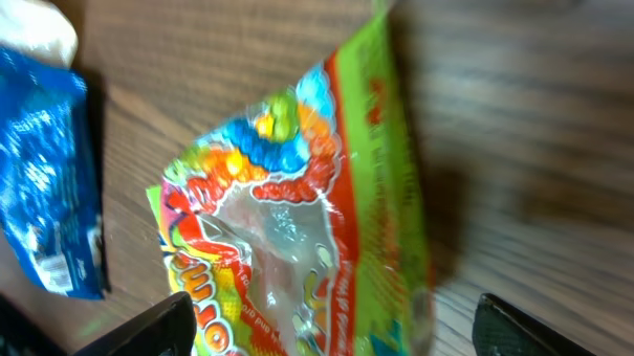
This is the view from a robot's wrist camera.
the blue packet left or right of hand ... Left.
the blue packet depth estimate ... 8.0 inches.
